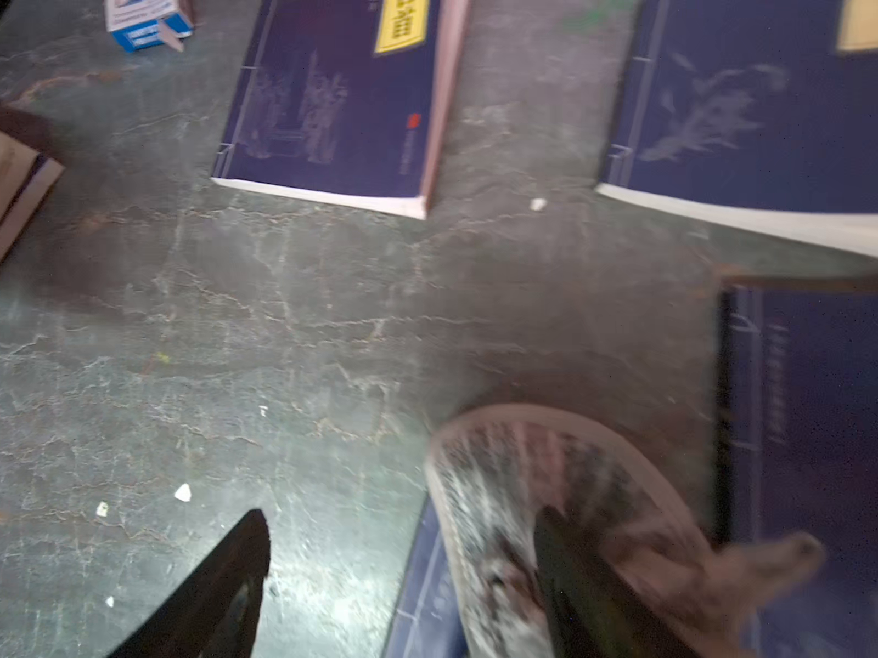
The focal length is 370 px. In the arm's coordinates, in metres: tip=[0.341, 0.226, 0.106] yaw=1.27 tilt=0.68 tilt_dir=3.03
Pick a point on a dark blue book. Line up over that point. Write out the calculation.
Dark blue book: pixel (827, 355)
Going straight down, the gripper lands at: (424, 478)
Error right in the picture ≈ 0.175 m
Error up in the picture ≈ 0.053 m
Picture right, in the arm's axes = (cos(yaw), sin(yaw)) = (cos(1.27), sin(1.27)) = (0.296, 0.955)
Picture up, in the arm's axes = (-sin(yaw), cos(yaw)) = (-0.955, 0.296)
Move = error right * picture right + error up * picture up = 0.175 * (0.296, 0.955) + 0.053 * (-0.955, 0.296) = (0.001, 0.183) m
Goal = tip + move = (0.341, 0.226) + (0.001, 0.183) = (0.342, 0.409) m
Distance to move = sqrt(0.001^2 + 0.183^2) = 0.183 m
Lined up before the move (within 0.02 m)? 0.183 >= 0.02, so no
